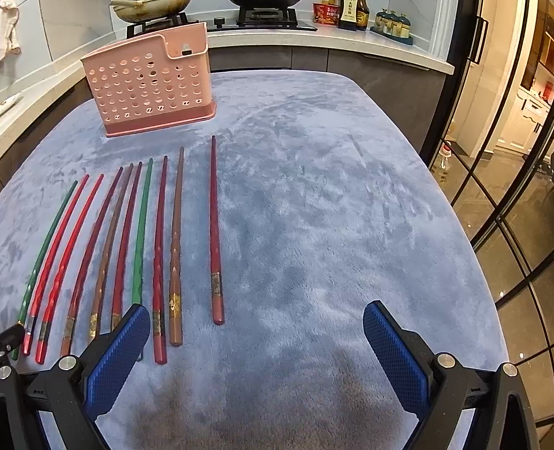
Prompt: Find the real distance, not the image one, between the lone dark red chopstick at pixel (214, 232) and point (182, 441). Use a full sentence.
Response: In the real scene, the lone dark red chopstick at pixel (214, 232) and point (182, 441) are separated by 168 mm, point to point.

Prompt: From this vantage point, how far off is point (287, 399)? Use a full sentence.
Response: Along the camera's viewing axis, point (287, 399) is 140 mm out.

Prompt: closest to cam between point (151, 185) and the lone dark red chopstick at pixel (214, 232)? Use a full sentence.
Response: Between point (151, 185) and the lone dark red chopstick at pixel (214, 232), the one closer to the camera is the lone dark red chopstick at pixel (214, 232).

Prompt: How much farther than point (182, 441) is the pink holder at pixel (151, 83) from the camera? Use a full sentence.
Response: In this image, the pink holder at pixel (151, 83) is behind point (182, 441) by roughly 180 mm.

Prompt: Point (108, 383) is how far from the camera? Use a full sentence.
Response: Point (108, 383) sits 63 mm from the camera.

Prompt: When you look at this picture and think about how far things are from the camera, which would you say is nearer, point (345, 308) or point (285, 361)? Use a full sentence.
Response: Out of point (345, 308) and point (285, 361), closest to the camera is point (285, 361).

